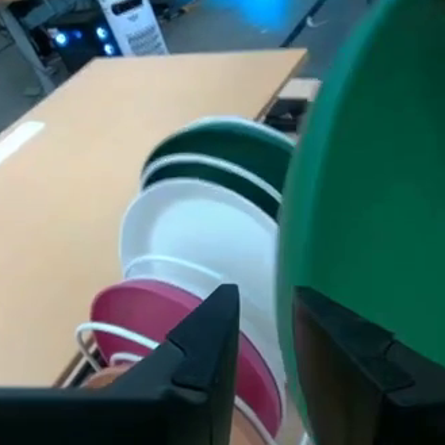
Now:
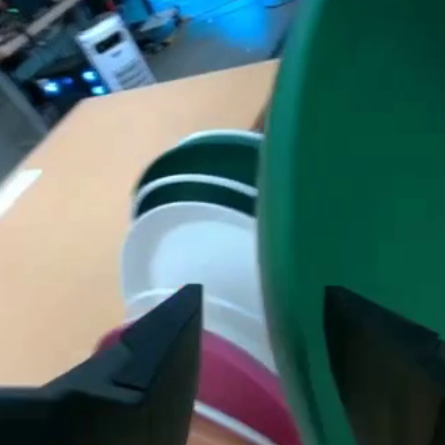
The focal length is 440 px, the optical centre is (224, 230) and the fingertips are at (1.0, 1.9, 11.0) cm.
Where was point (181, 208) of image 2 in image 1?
[188, 186]
